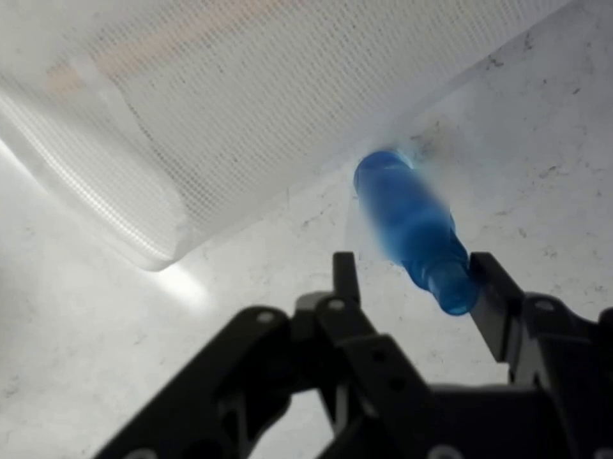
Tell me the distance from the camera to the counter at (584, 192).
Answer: around 275 millimeters
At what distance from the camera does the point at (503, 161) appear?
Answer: around 264 millimeters
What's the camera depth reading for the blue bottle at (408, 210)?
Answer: around 186 millimeters
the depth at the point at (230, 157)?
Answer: around 253 millimeters
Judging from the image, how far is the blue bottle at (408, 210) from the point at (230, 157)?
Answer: around 110 millimeters
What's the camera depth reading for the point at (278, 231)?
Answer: around 272 millimeters
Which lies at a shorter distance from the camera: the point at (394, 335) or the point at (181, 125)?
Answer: the point at (181, 125)
